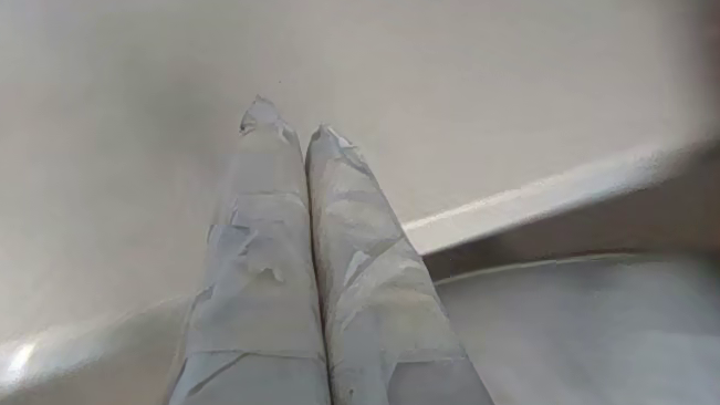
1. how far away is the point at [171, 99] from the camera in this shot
55.4 centimeters
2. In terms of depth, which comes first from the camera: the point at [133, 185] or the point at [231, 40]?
The point at [133, 185]
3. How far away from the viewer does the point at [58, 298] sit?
42.3 centimeters
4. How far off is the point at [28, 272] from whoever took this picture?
43.3 centimeters
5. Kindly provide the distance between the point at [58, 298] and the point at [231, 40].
28.3 centimeters
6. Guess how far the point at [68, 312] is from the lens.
41.6 centimeters
